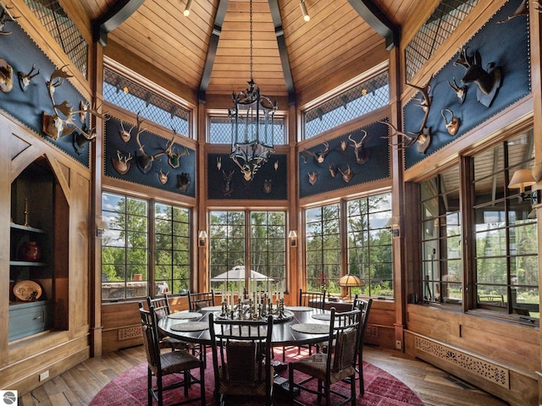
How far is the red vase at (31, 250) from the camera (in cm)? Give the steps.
Edges: (18, 251), (40, 251)
Physical size ≈ 26.2 cm
Size in pixels = 40 - 18 = 22 px
Focal length ≈ 380 px
Distance from the camera = focal length * physical size / size in pixels = 380 * 26.2 / 22 = 452.5 cm
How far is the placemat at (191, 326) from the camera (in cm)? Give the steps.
Edges: (170, 327), (208, 325)
Physical size ≈ 38.0 cm
Size in pixels = sqrt((208 - 170)^2 + (327 - 325)^2) = 38 px
Distance from the camera = focal length * physical size / size in pixels = 380 * 38.0 / 38 = 380.0 cm
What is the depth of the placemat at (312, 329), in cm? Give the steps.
Edges: (291, 327), (329, 329)
Physical size ≈ 36.1 cm
Size in pixels = sqrt((329 - 291)^2 + (329 - 327)^2) = 38 px
Distance from the camera = focal length * physical size / size in pixels = 380 * 36.1 / 38 = 361.0 cm
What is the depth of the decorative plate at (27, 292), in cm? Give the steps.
Edges: (12, 290), (42, 290)
Physical size ≈ 34.9 cm
Size in pixels = 42 - 12 = 30 px
Distance from the camera = focal length * physical size / size in pixels = 380 * 34.9 / 30 = 442.1 cm
